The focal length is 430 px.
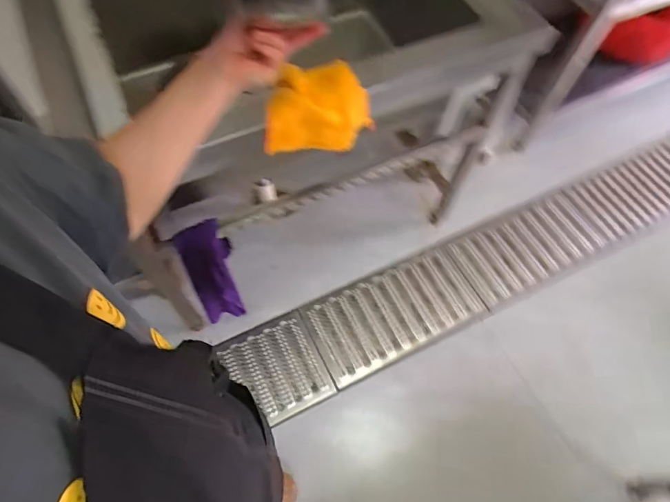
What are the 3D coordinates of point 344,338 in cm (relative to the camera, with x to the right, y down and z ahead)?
(2.9, 27.8, 136.9)

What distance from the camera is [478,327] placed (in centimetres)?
135.0

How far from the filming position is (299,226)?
155.0cm

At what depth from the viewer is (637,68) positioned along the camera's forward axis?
5.362ft

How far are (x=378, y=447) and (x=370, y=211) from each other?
777 millimetres

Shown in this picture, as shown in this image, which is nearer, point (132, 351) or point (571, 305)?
point (132, 351)

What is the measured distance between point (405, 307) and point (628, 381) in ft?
2.397

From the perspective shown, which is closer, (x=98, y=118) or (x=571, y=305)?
(x=98, y=118)

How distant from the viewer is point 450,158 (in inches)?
57.54

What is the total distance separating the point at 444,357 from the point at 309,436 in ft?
1.516

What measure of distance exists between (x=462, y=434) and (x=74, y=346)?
1238 mm

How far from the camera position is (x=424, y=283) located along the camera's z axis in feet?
4.814

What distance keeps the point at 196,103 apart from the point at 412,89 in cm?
44.0

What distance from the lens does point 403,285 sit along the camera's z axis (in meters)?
1.454

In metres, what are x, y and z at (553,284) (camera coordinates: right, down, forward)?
(0.730, 0.112, 1.442)

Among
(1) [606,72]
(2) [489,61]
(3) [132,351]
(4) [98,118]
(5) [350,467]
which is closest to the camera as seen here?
(3) [132,351]

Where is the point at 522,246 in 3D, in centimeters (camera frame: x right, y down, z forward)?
(64.3, -1.5, 147.9)

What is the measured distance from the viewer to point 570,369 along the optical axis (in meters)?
1.351

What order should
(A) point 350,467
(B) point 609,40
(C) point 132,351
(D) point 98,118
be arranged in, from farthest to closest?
(B) point 609,40 > (A) point 350,467 > (D) point 98,118 > (C) point 132,351

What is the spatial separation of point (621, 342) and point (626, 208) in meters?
0.506

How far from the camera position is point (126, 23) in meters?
1.118

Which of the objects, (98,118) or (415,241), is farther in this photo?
(415,241)

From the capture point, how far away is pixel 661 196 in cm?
167.3
